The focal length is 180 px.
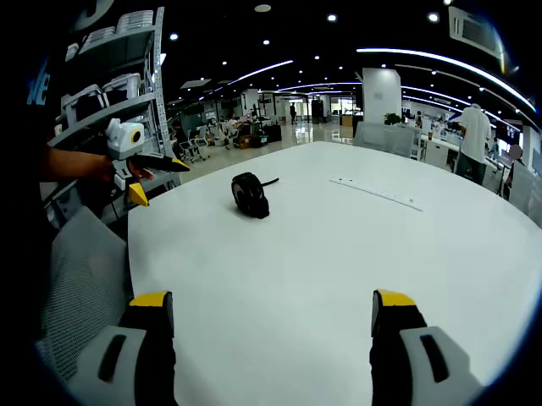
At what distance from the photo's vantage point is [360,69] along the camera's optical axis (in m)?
3.924

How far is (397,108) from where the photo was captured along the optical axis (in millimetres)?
3568

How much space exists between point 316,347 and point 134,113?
5.458ft

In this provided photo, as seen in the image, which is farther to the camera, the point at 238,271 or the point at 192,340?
the point at 238,271

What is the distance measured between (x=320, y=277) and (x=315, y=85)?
6532mm

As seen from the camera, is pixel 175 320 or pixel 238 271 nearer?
pixel 175 320

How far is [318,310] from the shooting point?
0.195m

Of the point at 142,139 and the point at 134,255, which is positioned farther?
the point at 134,255

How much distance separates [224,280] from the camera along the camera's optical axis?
0.249m

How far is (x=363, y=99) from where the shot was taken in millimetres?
4058

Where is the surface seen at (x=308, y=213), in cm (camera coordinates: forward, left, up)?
(38.7, -7.4, -0.9)

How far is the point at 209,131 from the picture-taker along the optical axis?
16.995 feet

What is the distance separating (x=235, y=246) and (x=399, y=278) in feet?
0.928

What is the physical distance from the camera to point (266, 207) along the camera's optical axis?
1.275 feet

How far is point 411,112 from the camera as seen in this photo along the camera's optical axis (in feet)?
13.030

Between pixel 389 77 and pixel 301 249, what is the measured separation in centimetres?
581.6

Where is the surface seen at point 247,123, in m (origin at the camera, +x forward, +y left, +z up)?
(4.601, 0.758, 2.409)
